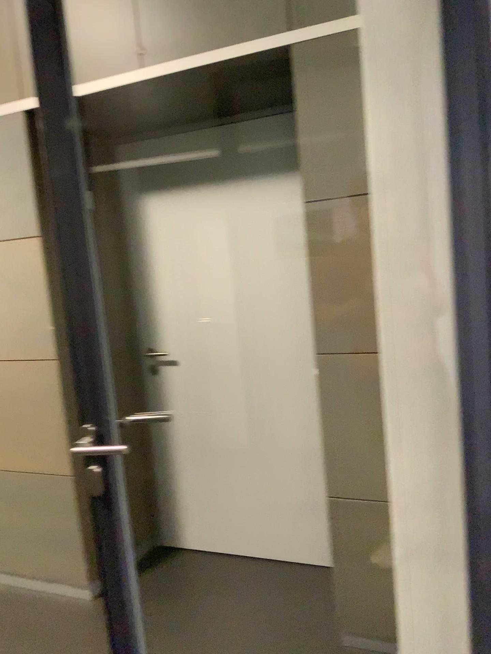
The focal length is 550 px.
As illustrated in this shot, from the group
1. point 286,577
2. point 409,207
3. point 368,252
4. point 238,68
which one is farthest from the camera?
point 286,577

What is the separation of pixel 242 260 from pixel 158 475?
1.17 metres

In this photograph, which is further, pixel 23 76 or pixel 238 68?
pixel 23 76

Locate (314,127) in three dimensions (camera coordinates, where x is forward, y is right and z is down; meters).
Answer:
(1.73, 0.22, -0.63)

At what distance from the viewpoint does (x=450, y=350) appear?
105cm

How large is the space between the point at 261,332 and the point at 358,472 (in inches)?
32.0

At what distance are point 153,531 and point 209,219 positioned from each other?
1.59 m

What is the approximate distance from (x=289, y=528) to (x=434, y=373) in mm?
1626

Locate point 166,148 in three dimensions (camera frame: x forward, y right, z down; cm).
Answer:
(246, -36, -80)

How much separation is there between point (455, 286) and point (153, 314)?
1822 millimetres

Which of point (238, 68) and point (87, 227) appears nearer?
point (238, 68)

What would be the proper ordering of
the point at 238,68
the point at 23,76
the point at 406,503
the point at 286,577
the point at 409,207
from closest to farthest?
the point at 409,207 < the point at 406,503 < the point at 238,68 < the point at 23,76 < the point at 286,577

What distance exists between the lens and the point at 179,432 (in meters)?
2.66

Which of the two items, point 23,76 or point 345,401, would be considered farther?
point 23,76

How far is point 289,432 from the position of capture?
2.45 meters

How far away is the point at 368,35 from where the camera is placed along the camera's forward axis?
3.59 feet

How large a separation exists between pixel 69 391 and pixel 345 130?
145 centimetres

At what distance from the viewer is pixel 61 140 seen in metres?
1.19

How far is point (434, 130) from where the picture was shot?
1.07 m

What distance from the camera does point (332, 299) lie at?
1821 millimetres

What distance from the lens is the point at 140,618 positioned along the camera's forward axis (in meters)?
2.11

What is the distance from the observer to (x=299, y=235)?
2.31 meters

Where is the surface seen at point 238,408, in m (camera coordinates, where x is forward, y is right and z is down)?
(2.52, -0.04, 0.39)
